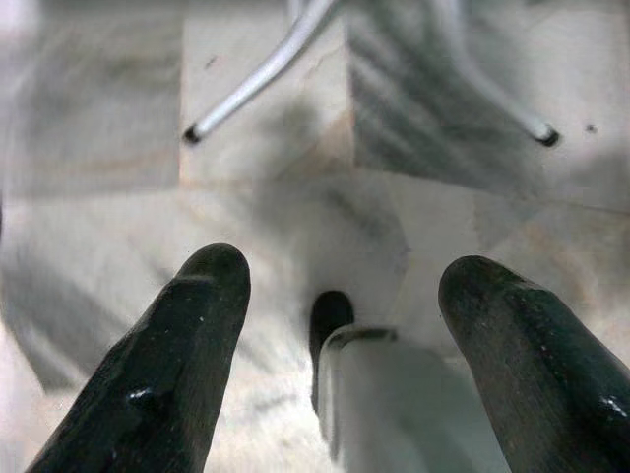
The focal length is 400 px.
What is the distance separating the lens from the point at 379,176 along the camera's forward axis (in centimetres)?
66.9

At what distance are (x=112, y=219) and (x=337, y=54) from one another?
47.1 centimetres

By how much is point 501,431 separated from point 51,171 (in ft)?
2.578

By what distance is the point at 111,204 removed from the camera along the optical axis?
66.5 cm

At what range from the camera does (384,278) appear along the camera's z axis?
650 mm

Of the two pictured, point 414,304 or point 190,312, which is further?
point 414,304

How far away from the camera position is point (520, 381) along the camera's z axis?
0.069m

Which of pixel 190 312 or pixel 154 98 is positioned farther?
pixel 154 98

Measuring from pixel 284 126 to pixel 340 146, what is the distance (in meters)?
0.099

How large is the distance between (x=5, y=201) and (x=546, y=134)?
909 millimetres

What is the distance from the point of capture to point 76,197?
0.668 m

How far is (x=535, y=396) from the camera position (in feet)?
0.212

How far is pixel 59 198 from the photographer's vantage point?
0.668 metres

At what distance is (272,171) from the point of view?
66.7cm

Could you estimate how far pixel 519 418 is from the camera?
0.227 ft

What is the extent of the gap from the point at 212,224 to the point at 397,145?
0.335 m

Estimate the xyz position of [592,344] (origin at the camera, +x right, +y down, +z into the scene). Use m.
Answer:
(0.044, 0.017, 0.064)

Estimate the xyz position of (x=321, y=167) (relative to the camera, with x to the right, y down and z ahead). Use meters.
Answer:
(0.004, -0.117, 0.669)

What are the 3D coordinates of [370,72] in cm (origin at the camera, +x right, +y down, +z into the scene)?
(8.9, -28.4, 68.9)

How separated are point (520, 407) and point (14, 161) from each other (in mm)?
839
